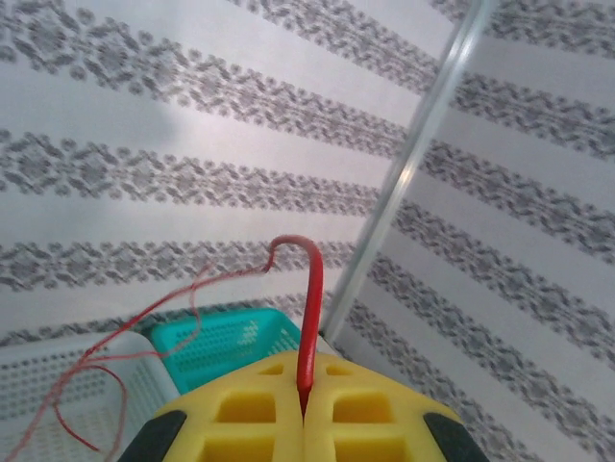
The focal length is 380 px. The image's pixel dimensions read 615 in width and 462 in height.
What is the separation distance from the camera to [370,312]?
2.886ft

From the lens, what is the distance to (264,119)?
56.0cm

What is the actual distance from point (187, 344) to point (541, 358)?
0.592m

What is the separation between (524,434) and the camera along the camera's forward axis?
64.5 centimetres

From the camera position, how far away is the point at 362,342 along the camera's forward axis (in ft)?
2.939

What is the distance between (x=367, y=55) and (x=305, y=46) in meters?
0.130

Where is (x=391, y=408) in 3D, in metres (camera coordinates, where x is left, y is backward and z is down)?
(-0.016, -0.067, 0.031)

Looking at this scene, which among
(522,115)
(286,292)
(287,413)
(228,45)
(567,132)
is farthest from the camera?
(286,292)

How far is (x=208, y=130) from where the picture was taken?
20.25 inches

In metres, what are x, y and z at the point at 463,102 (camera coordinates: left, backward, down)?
(-0.311, -0.718, -0.251)

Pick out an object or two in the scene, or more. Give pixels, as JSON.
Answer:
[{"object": "red cable", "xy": [309, 308]}]

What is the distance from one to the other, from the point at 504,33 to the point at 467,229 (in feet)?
1.162

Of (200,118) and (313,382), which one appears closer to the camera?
(313,382)

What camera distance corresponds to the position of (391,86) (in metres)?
0.681

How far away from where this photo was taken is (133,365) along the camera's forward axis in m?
0.538

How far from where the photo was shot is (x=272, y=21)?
492mm

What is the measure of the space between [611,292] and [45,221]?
78.5 cm

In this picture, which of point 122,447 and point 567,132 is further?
point 567,132
